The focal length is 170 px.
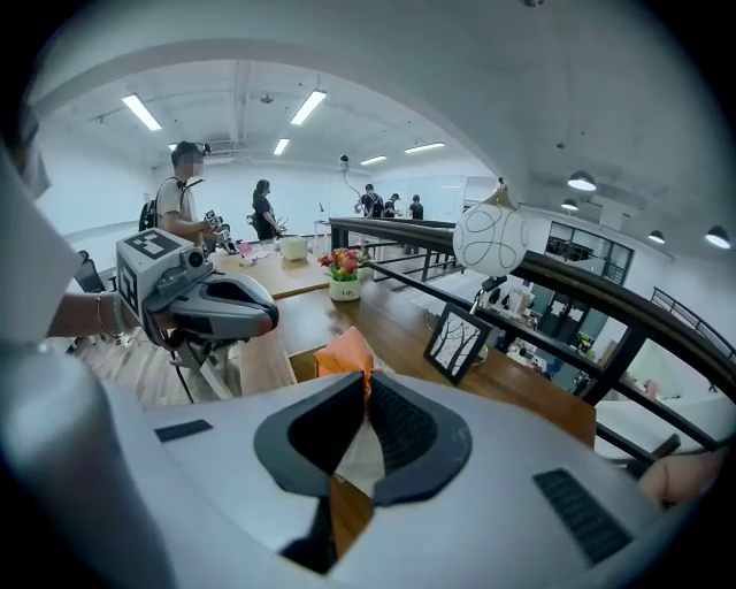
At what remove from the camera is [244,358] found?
35.7 cm

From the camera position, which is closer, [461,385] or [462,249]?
[462,249]

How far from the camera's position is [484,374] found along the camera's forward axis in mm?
345

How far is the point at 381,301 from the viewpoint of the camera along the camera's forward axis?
0.658 metres

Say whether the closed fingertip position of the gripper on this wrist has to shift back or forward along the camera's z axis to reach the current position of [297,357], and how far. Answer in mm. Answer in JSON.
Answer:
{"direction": "forward", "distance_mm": 206}

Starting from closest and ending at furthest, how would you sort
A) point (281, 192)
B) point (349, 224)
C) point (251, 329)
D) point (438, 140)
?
point (251, 329) < point (349, 224) < point (438, 140) < point (281, 192)

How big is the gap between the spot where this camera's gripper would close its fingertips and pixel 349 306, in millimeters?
512

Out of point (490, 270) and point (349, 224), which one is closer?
point (490, 270)

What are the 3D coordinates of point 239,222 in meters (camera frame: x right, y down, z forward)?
(-3.713, -1.907, 4.114)

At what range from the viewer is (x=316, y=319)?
53.5 centimetres

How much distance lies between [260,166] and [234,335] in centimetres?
614.7

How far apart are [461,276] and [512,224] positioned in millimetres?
3198

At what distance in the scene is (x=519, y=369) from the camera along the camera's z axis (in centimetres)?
34.5

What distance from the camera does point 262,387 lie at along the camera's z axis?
0.298 m

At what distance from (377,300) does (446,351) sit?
349mm

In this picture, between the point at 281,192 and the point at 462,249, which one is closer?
the point at 462,249

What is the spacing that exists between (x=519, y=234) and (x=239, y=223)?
5838 mm

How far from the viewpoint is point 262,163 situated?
3.989m

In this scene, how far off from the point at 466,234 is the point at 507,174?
4154 mm

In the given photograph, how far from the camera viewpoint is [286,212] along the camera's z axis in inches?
180.31

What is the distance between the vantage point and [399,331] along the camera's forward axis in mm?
500

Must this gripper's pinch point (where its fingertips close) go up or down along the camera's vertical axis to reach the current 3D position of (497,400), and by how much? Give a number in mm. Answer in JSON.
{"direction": "down", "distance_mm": 184}

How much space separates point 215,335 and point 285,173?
5.953 meters

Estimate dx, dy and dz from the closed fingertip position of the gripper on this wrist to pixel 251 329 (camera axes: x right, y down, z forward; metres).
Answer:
(-0.099, -0.017, 0.029)

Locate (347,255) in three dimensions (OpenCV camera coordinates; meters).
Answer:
(-0.073, -0.114, 0.586)

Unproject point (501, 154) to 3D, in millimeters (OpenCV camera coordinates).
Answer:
(2240, -2268, 2041)

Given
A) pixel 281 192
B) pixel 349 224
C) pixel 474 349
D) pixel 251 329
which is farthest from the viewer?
pixel 281 192
